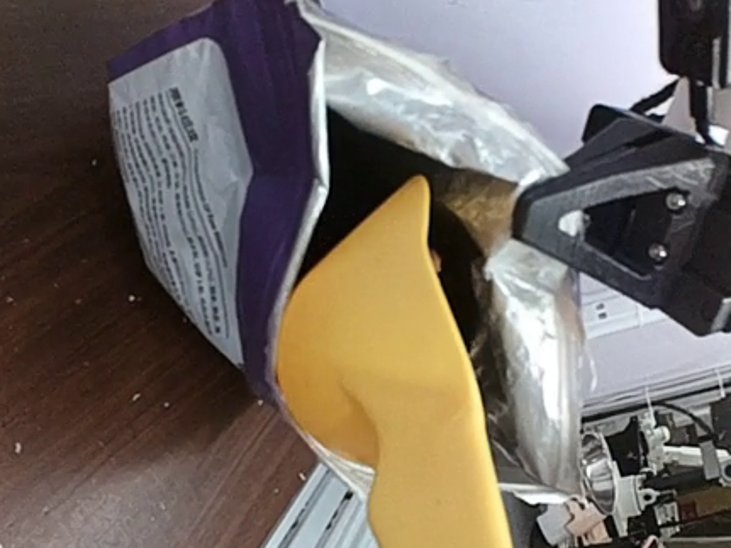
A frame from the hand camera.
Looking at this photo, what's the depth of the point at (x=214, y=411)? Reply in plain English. The camera sees the point at (x=214, y=411) at a depth of 0.37 metres.
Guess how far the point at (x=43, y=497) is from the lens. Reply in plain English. The depth of the point at (x=43, y=497) is 0.25 metres.
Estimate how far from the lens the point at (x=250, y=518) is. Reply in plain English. The distance between the lens and the point at (x=250, y=518) is 0.36 metres.
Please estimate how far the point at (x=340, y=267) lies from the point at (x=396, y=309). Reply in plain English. Measured point to point, the point at (x=340, y=267) and the point at (x=396, y=309) are 0.02 metres apart.
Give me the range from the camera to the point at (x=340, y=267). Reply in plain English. The distance between the camera and the point at (x=340, y=267) comes out to 0.13 metres.
